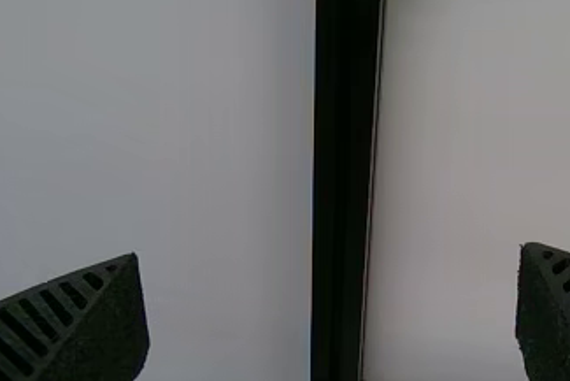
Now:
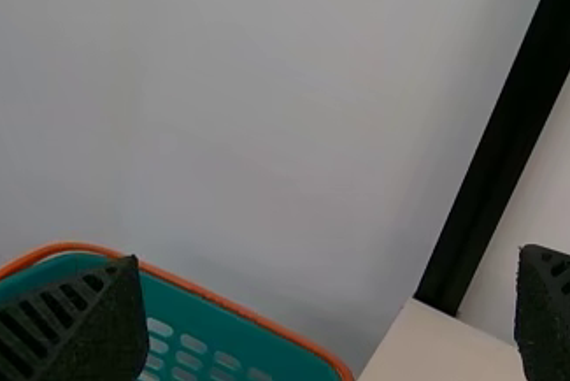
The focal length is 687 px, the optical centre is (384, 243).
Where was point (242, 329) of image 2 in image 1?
out of view
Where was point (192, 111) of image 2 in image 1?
[26, 268]
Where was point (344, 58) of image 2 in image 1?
[154, 174]
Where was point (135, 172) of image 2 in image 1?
out of view
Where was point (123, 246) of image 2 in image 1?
out of view
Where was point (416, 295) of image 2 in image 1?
out of view
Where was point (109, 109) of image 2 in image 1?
out of view
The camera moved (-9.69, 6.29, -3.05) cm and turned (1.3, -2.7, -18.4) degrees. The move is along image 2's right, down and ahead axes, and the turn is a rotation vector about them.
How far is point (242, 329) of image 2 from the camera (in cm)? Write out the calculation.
Match in image 1: out of view, so can't triangulate
Depth ≈ 57.6 cm
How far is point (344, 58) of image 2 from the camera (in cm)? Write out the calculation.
Match in image 1: (154, 174)
Lens distortion: small
With the camera's turn undone = (154, 174) rotated by (-1.3, 2.7, 18.4) degrees = (220, 128)
Parallax in x = 220 − 344 = -124 px
Pixels from centre = 220 − 384 = -164 px
Depth = (focal length × move right − pixels from centre × move ahead) / parallax = (687 × (-9.69) − (-164) × (-3.05)) / (-124) = (-6657.03 − 500.2) / (-124) = -7157.23 / (-124) = 57.7 cm
